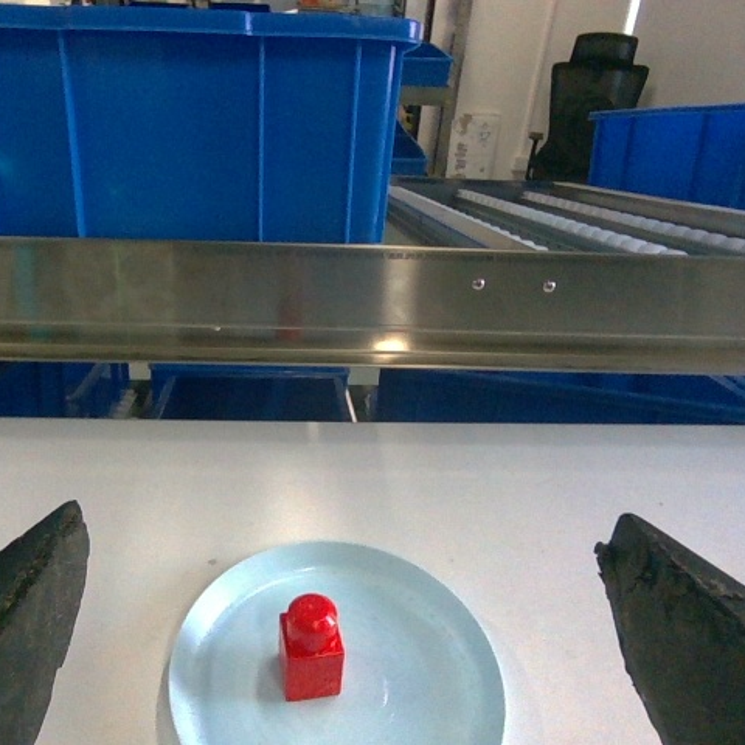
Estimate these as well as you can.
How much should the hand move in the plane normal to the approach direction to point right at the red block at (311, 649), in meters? left 0.001 m, down 0.215 m
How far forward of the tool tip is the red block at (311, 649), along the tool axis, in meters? ~0.137 m
